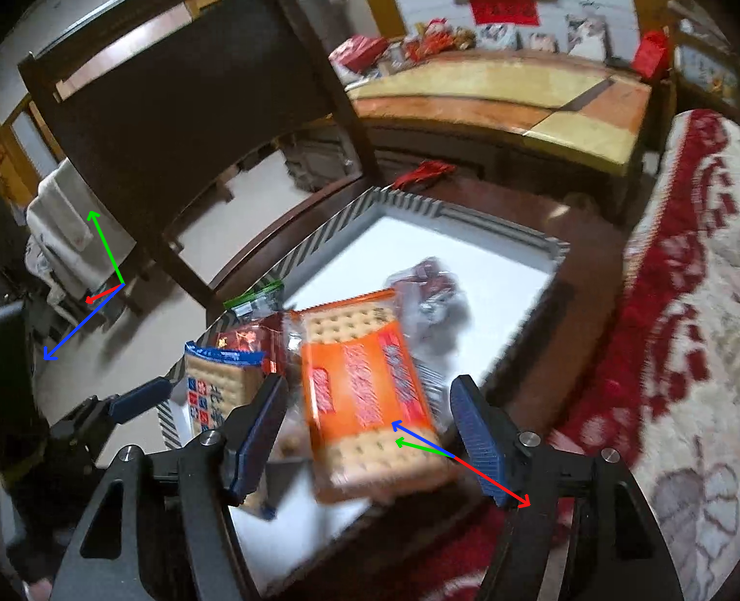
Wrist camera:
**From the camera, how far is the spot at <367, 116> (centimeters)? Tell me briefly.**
It's about 62.4 centimetres away.

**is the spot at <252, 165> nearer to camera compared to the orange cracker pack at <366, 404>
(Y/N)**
N

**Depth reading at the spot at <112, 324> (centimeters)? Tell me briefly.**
Somewhere near 139.0 centimetres.

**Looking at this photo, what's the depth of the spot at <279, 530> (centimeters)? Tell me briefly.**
Approximately 15.4 centimetres.

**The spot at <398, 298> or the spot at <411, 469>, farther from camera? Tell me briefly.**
Farther: the spot at <398, 298>

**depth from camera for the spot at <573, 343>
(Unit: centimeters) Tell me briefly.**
Its depth is about 17.6 centimetres.

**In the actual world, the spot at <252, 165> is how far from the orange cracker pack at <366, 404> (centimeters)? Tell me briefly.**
I'd say 250.1 centimetres.

